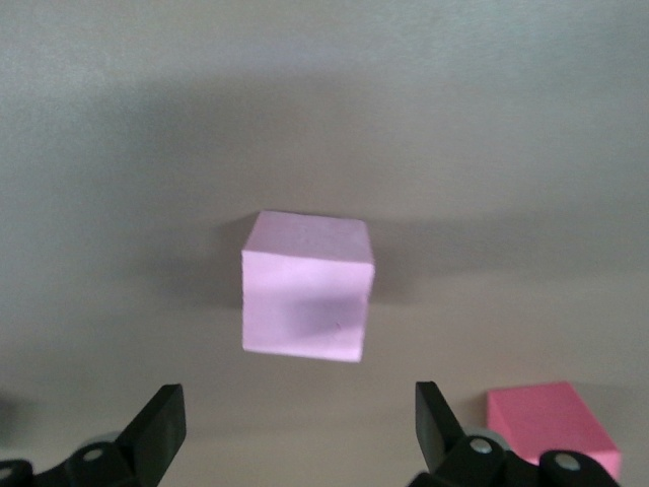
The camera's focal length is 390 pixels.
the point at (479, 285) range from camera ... 0.257 m.
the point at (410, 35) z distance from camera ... 0.197 m.
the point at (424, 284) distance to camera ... 0.257 m.
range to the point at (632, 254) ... 0.245 m.
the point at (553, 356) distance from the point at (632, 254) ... 0.088 m.
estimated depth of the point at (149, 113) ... 0.215 m.
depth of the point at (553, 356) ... 0.280 m.
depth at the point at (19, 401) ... 0.305 m.
